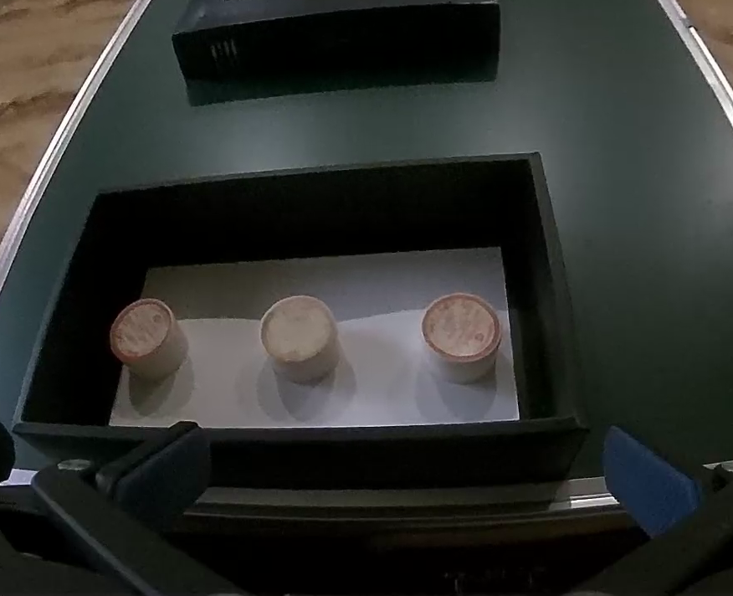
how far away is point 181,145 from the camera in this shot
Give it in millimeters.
450 mm
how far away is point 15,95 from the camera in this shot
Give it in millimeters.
569 mm
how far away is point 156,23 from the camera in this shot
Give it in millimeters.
578 mm
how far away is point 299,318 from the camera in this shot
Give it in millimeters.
317 mm
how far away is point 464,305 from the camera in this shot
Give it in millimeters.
307 mm
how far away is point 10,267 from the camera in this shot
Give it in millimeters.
402 mm
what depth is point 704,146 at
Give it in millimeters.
387 mm
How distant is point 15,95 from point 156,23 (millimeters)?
173 mm
